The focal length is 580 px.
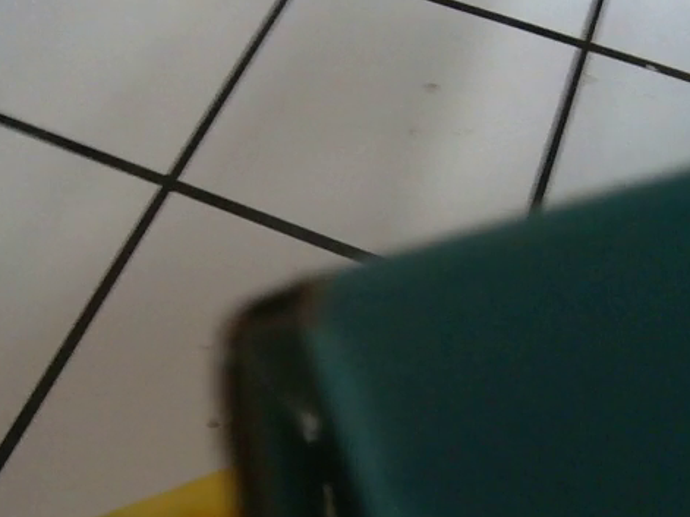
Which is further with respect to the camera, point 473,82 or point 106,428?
point 473,82

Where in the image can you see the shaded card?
(564,406)

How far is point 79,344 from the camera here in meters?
0.148

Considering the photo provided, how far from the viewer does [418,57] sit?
188mm

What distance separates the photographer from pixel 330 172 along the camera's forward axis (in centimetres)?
17.0

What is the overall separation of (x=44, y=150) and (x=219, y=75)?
0.188ft

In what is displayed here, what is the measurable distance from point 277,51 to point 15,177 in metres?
0.089

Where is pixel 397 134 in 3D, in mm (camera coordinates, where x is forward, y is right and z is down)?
(176, 16, -38)

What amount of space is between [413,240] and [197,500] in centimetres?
10.4

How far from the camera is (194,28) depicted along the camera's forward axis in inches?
7.54

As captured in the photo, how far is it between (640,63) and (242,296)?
15.0cm

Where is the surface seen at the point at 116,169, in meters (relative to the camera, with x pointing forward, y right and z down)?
(0.169, -0.067, -0.026)

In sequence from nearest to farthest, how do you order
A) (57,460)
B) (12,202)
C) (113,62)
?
(57,460)
(12,202)
(113,62)

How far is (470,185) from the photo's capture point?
0.169 m

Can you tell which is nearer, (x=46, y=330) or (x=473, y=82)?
(x=46, y=330)

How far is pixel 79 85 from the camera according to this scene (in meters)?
0.181

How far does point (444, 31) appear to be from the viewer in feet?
0.632

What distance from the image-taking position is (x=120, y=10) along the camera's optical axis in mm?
194
